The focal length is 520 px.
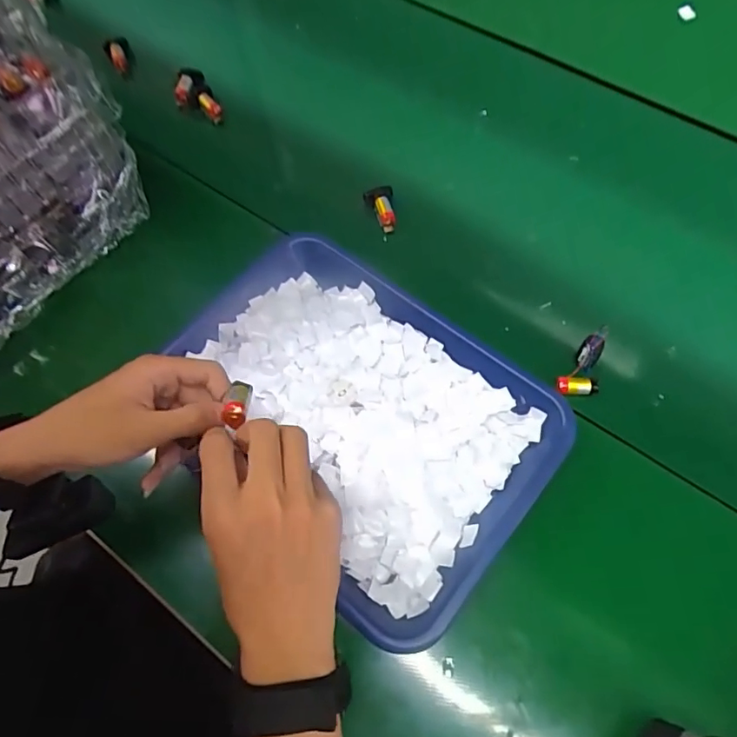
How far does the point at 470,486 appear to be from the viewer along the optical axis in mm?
448

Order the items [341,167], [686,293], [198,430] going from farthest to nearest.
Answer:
1. [341,167]
2. [686,293]
3. [198,430]

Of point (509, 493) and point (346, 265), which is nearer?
point (509, 493)

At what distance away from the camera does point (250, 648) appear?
272 millimetres

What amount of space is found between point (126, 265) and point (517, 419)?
0.444 metres

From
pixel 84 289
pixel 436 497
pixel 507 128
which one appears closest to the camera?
pixel 436 497

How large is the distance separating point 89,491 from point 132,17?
36.21 inches

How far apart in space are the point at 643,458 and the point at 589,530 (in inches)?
3.15

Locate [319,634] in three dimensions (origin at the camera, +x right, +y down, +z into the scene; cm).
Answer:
(-2.6, 14.2, 27.8)

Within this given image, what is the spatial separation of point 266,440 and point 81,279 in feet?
1.258

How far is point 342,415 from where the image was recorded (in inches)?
18.38

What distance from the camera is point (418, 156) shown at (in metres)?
0.949

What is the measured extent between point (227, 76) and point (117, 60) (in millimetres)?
339

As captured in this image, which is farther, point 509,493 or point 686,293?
point 686,293

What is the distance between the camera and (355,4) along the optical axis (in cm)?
73.4

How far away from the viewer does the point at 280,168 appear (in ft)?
3.479

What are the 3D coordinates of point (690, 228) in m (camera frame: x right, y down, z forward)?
(0.378, -0.165, 0.614)

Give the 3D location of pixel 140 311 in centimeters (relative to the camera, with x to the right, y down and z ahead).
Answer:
(-25.2, -6.3, 57.6)

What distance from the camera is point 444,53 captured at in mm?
733

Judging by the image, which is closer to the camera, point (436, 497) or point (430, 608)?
point (430, 608)

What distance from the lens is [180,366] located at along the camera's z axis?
1.153 feet

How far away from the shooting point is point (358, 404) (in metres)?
0.469

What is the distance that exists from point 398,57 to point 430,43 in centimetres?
8.8
